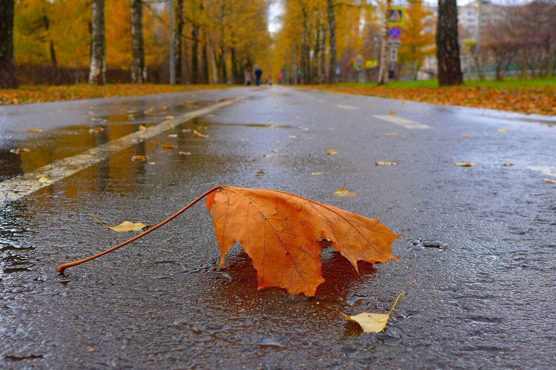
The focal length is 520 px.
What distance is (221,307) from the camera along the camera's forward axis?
1251 millimetres

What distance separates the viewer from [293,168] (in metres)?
3.40

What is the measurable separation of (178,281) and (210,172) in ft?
6.18

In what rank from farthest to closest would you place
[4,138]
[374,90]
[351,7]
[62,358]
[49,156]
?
[351,7], [374,90], [4,138], [49,156], [62,358]

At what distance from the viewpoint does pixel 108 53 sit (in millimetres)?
37562

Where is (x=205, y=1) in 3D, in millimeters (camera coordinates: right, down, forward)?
(-6397, -16290, 46406)

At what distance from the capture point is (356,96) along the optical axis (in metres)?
18.5

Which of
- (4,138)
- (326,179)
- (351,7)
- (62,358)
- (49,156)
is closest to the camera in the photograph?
(62,358)

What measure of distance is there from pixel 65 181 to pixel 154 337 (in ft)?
6.69

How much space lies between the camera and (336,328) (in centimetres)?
114

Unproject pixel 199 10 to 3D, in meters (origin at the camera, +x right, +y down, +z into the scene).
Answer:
(-5.46, -12.05, 36.16)

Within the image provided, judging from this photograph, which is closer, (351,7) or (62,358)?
(62,358)

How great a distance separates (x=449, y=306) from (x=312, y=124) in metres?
5.64

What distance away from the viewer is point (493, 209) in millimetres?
2285

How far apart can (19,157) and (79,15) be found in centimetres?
3102

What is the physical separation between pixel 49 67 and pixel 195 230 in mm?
28242

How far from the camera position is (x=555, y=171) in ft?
10.6

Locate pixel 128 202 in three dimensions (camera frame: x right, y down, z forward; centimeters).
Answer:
(-69, 8, 241)

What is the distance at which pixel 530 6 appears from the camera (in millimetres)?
43594

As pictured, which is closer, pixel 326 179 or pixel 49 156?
pixel 326 179

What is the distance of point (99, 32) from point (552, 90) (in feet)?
55.2

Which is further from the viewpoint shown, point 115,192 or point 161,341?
point 115,192

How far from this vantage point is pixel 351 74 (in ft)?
227
